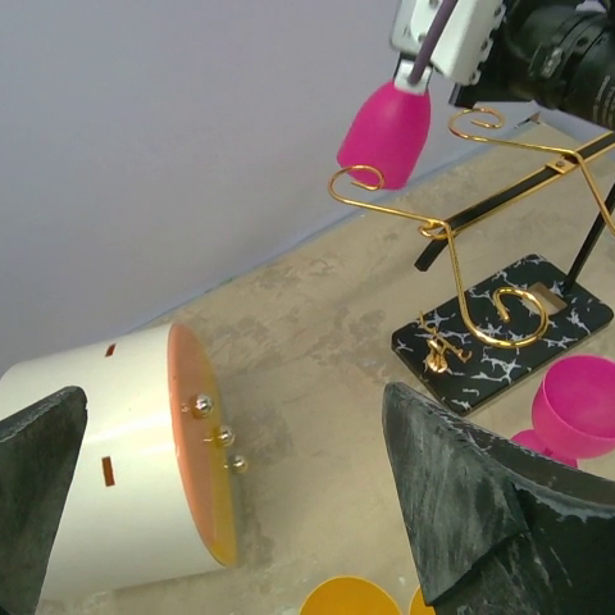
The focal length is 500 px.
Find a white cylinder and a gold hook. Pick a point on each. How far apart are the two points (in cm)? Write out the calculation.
White cylinder: at (149, 506), depth: about 38.0 cm
Gold hook: at (525, 342), depth: about 62.7 cm
Difference across the image: about 43.6 cm
Depth difference = 62.7 - 38.0 = 24.7 cm
Total distance = sqrt(difference across the image^2 + depth difference^2) = sqrt(43.6^2 + 24.7^2) = 50.1 cm
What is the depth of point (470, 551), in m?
0.089
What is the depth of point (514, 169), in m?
0.857
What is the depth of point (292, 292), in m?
0.772
